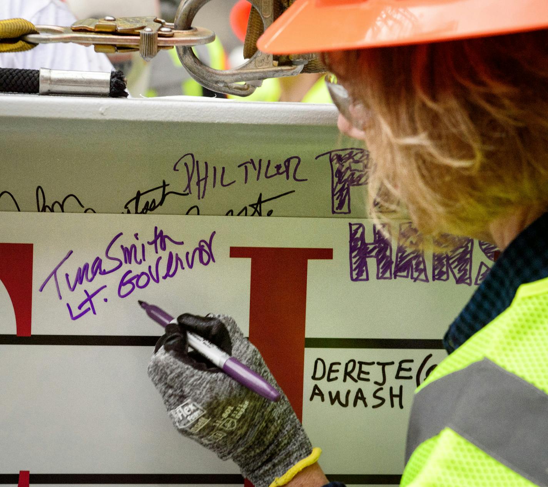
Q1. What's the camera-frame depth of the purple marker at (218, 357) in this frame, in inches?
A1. 26.6 in from the camera.

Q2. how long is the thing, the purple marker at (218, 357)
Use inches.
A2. It measures roughly 5.6 in.

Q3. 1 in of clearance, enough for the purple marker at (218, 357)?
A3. yes

